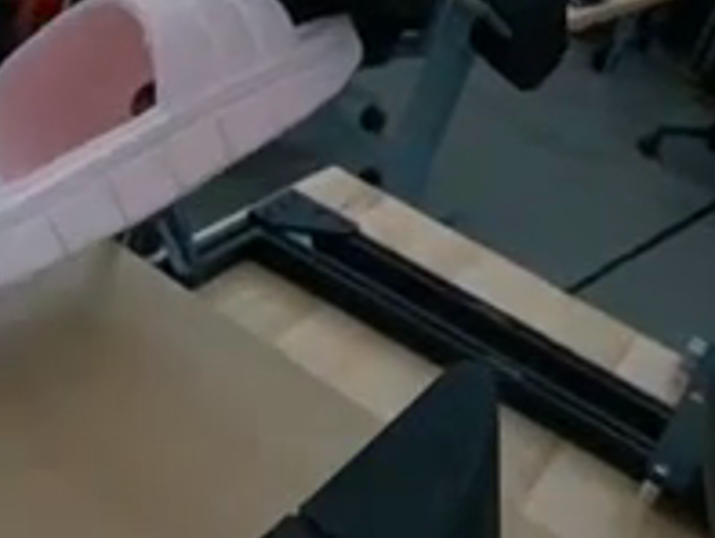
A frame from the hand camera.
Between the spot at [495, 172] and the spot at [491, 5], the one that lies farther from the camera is the spot at [495, 172].
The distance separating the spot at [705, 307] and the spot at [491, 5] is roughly 2.9 m.
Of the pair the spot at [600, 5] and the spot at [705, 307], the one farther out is the spot at [705, 307].
